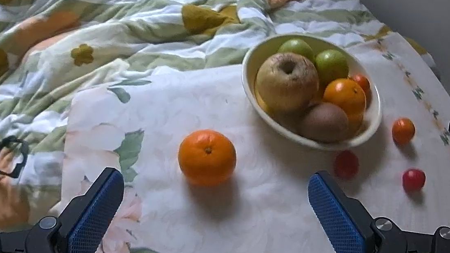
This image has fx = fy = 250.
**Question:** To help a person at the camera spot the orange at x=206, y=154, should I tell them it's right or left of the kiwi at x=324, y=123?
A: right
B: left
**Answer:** B

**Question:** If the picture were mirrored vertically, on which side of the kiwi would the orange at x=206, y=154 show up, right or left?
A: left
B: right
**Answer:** A

